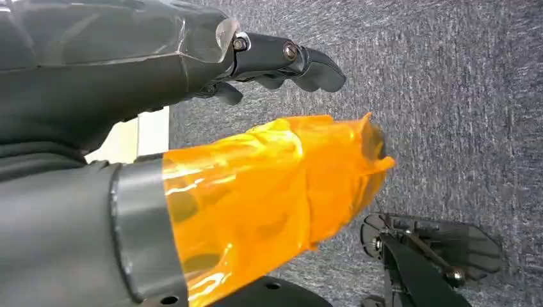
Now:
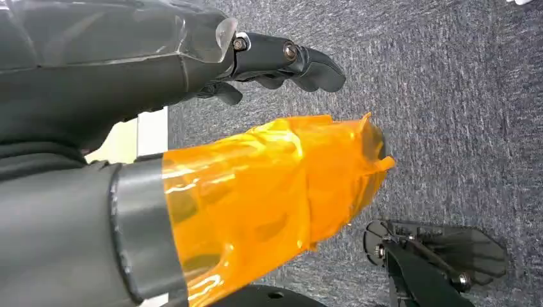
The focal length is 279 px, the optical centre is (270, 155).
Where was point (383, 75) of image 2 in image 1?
[388, 67]
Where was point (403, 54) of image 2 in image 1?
[410, 46]
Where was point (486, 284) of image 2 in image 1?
[480, 280]
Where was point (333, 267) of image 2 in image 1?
[329, 257]
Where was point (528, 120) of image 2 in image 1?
[533, 119]
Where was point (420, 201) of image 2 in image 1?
[419, 196]
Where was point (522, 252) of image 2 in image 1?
[517, 250]
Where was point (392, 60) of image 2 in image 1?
[398, 52]
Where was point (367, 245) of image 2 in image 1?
[364, 237]
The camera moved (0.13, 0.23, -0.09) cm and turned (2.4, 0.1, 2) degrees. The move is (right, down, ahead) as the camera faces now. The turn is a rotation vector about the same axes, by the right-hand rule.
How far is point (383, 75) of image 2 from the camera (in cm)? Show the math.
Match in image 1: (388, 67)
Lens distortion: small
Without the rotation = (388, 67) rotated by (-2.4, -0.1, -2) degrees = (383, 76)
Shift in y = 76 - 75 = 1 px, too small to triangulate
Estimated depth: about 56.0 cm
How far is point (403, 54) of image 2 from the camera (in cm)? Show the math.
Match in image 1: (410, 46)
Lens distortion: small
Without the rotation = (410, 46) rotated by (-2.4, -0.1, -2) degrees = (404, 55)
Shift in x = 404 - 403 = 1 px, too small to triangulate
Estimated depth: about 53.8 cm
